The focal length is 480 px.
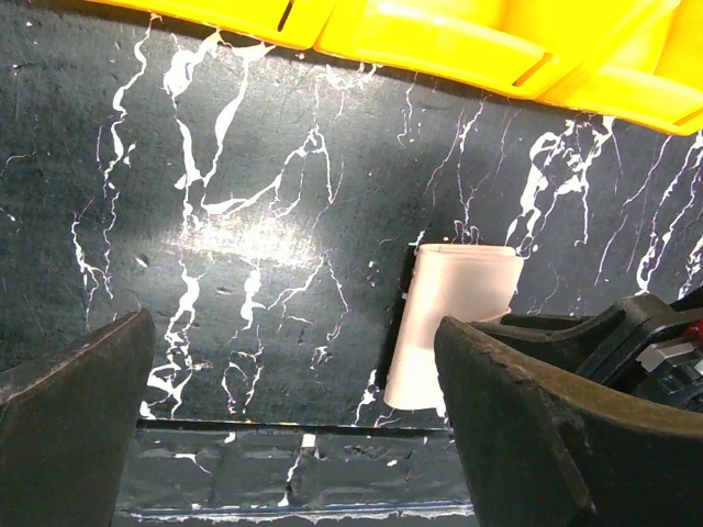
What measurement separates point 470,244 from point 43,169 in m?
0.239

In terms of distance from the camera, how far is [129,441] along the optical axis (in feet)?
0.405

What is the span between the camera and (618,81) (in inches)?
9.81

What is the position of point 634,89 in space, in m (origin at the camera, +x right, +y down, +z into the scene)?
(0.143, -0.088, 0.258)

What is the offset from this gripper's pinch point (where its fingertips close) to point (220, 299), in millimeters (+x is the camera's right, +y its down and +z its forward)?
(-52, 0, 102)

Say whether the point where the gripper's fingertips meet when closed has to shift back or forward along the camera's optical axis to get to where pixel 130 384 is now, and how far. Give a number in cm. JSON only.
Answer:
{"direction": "back", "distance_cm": 2.4}

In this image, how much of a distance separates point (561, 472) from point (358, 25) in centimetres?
16.8

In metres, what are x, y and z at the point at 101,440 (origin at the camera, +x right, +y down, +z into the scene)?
(-0.059, 0.042, 0.105)

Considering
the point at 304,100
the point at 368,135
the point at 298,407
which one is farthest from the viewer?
the point at 298,407

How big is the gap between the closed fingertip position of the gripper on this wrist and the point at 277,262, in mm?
113

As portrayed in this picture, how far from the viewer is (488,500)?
0.111 metres

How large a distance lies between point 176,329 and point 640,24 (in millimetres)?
252

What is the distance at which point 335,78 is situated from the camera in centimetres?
23.6

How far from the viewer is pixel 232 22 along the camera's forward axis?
0.585 feet

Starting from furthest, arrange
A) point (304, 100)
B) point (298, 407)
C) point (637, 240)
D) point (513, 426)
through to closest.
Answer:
point (637, 240), point (298, 407), point (304, 100), point (513, 426)

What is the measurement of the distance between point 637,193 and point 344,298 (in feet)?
0.733

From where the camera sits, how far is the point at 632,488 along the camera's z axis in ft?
0.216

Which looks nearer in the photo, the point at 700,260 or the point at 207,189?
the point at 207,189

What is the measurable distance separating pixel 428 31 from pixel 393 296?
15.1 cm

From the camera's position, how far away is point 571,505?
79 mm

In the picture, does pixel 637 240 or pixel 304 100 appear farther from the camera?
pixel 637 240

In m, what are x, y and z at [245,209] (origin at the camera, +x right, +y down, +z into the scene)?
(-0.055, -0.028, 0.240)

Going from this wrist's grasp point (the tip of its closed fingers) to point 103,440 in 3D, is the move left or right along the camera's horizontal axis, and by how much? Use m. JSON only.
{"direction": "left", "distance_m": 0.040}

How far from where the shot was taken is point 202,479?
11.40 inches

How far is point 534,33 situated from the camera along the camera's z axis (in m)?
0.239

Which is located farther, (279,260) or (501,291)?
(501,291)

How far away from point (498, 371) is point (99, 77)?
0.195 m
